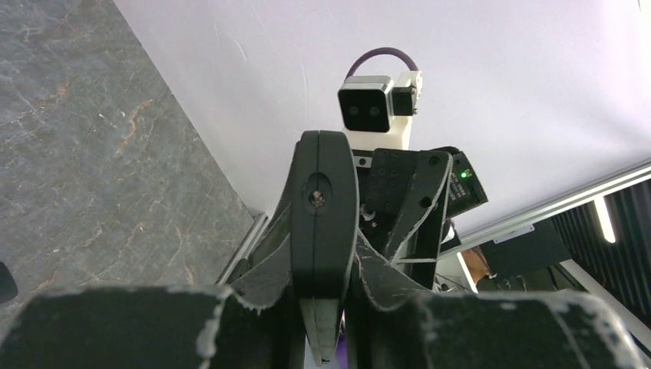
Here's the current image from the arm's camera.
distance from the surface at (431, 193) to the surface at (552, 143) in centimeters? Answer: The distance is about 70.9 cm.
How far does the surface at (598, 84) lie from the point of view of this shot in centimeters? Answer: It's roughly 70.9 cm from the lens.
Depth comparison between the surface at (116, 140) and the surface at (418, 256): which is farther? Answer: The surface at (116, 140) is the farther one.
